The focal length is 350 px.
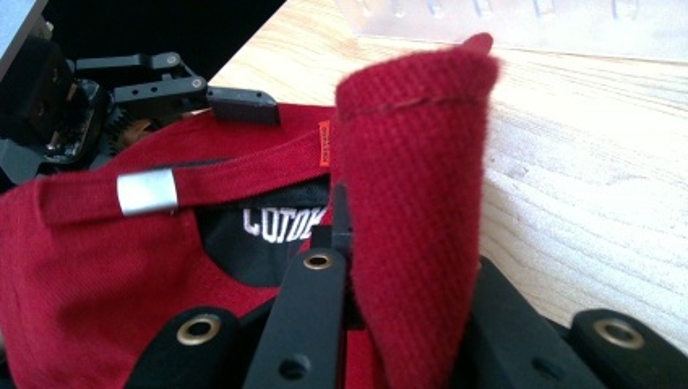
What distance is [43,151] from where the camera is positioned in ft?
0.523

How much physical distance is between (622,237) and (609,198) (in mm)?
20

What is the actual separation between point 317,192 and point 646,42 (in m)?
0.189

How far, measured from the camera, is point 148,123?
182 millimetres

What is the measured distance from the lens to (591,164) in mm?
179

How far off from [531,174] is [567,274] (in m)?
0.058

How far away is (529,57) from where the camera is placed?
232 millimetres

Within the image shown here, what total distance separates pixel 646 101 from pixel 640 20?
0.133 feet

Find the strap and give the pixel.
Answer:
(90,198)

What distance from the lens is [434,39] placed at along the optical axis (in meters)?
0.288

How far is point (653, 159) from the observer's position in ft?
0.546

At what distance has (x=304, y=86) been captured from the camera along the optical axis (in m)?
0.358

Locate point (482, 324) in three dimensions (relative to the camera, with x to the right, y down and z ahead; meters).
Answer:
(0.024, 0.022, 0.059)

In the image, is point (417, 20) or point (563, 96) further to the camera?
point (417, 20)

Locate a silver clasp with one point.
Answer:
[146,193]

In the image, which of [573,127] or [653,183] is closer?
[653,183]

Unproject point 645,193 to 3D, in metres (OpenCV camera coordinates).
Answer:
(0.139, 0.000, 0.161)

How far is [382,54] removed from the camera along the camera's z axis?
318 millimetres

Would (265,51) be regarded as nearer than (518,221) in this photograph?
No
